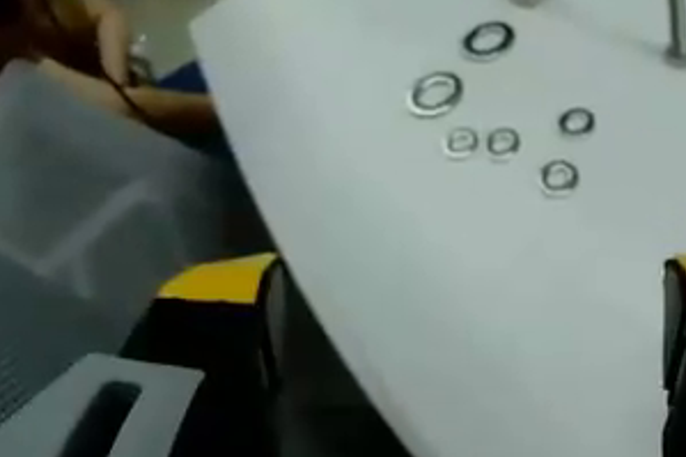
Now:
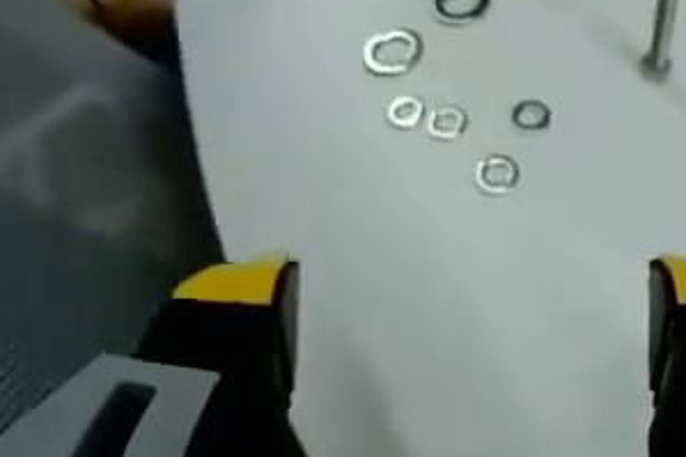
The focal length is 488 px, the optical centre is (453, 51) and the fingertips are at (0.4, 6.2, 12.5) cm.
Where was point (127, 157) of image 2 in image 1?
[182, 252]
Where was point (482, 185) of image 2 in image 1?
[546, 191]
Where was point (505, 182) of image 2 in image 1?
[567, 184]
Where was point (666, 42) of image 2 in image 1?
[684, 30]
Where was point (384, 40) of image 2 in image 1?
[423, 86]
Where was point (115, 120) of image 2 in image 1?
[165, 219]
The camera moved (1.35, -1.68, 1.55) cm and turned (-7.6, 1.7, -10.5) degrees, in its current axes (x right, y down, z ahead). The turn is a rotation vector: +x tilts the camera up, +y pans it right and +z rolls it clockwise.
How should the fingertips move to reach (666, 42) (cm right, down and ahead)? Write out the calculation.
In image 1: (684, 30)
Lens distortion: large, but it mostly cancels out here
Corrected for the turn = (684, 30) rotated by (7.6, -1.7, 10.5) degrees = (674, 7)
Shift in y = 7 - 42 = -35 px
Pixels from centre = 7 - 51 = -44 px
Depth = (focal length · move down - pixels from centre · move ahead) / shift = (488 · (-1.68) - (-44) · 1.55) / (-35) = (-819.84 - (-68.2)) / (-35) = -751.64 / (-35) = 21.5 cm
Right of the camera ≈ 10.1 cm
Down from the camera ≈ -0.4 cm
From the fingertips = (right, down, depth) - fingertips = (10.1, -0.4, 21.5) - (0.4, 6.2, 12.5) = (9.7, -6.6, 9.0) cm
Is that point where the fingertips would close? no
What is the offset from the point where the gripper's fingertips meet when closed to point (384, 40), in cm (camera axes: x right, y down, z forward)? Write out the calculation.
In image 1: (423, 86)
Lens distortion: small
Corrected for the turn = (423, 86) rotated by (7.6, -1.7, 10.5) degrees = (409, 14)
Shift in y = 14 - 40 = -26 px
Pixels from centre = 14 - 51 = -37 px
Depth = (focal length · move down - pixels from centre · move ahead) / shift = (488 · (-1.68) - (-37) · 1.55) / (-26) = (-819.84 - (-57.35)) / (-26) = -762.49 / (-26) = 29.3 cm
Right of the camera = (x - centre x) · depth / focal length = (384 - 453) · 29.3 / 488 = -4.1 cm
Down from the camera = (y - centre y) · depth / focal length = (40 - 51) · 29.3 / 488 = -0.7 cm
From the fingertips = (right, down, depth) - fingertips = (-4.1, -0.7, 29.3) - (0.4, 6.2, 12.5) = (-4.5, -6.9, 16.8) cm
Is that point where the fingertips would close? no
